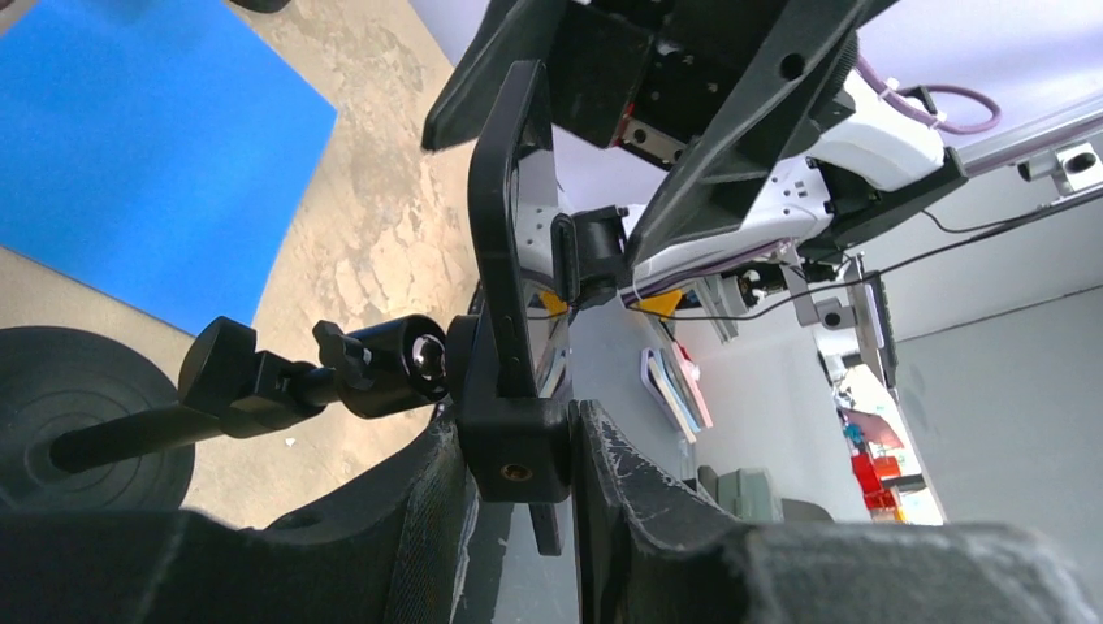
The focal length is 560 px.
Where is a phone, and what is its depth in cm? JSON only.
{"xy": [515, 152], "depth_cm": 10.8}
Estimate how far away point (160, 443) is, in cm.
20.5
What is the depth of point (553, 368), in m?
0.135
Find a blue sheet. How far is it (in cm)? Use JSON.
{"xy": [167, 126], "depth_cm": 33.0}
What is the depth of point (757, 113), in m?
0.176
